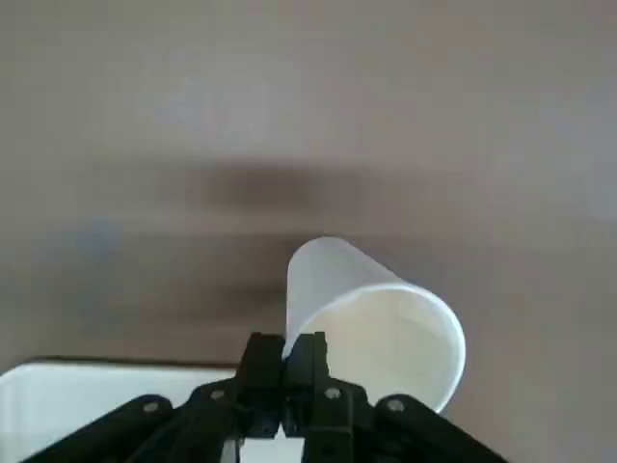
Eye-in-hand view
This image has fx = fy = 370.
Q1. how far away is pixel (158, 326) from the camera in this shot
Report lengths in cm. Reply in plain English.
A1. The camera sees pixel (158, 326) at a depth of 27.1 cm.

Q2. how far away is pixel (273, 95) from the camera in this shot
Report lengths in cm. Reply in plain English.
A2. The camera sees pixel (273, 95) at a depth of 24.7 cm.

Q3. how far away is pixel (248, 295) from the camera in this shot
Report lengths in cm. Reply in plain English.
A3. The camera sees pixel (248, 295) at a depth of 27.5 cm.

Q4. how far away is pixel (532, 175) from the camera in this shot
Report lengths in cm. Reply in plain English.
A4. The camera sees pixel (532, 175) at a depth of 28.6 cm.

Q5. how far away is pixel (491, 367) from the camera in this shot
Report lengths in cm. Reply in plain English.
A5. The camera sees pixel (491, 367) at a depth of 32.0 cm.

